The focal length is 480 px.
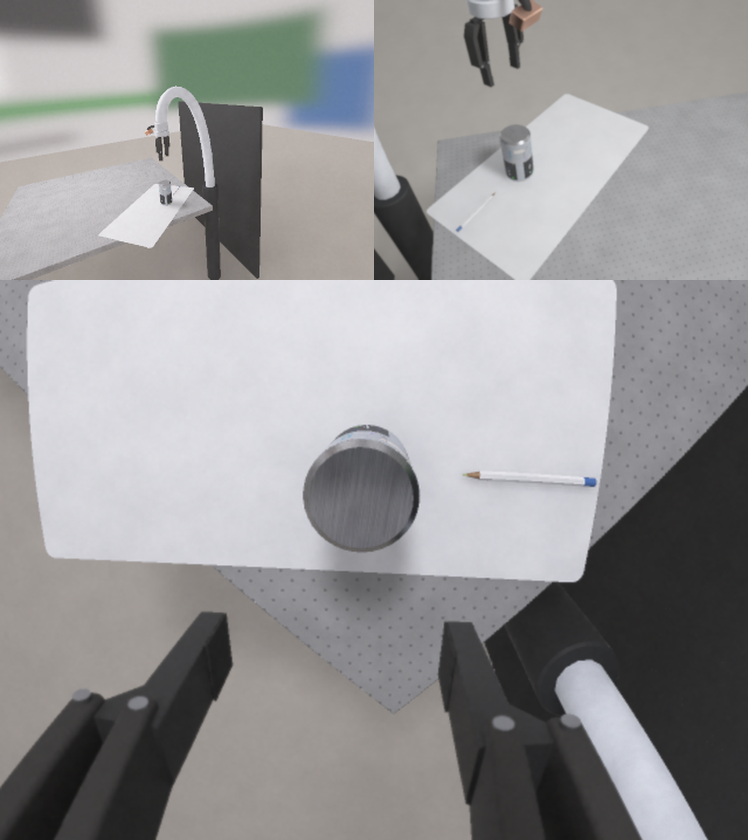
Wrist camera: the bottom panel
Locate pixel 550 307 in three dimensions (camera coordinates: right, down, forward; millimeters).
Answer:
(141, -204, 327)

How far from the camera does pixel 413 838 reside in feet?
4.741

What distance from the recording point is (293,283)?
0.325m

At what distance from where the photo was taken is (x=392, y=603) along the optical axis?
42.0 cm

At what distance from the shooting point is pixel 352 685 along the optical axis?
1215 millimetres

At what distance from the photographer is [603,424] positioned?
14.12 inches

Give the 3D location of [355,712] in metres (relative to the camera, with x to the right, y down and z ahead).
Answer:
(-0.052, 0.415, 1.246)

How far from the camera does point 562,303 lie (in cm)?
32.5

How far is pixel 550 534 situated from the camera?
394 millimetres

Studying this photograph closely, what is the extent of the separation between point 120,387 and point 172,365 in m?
0.053

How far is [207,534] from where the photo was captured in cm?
39.8

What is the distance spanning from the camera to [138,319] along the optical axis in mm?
331

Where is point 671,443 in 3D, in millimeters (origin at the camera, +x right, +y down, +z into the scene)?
(267, -107, 363)
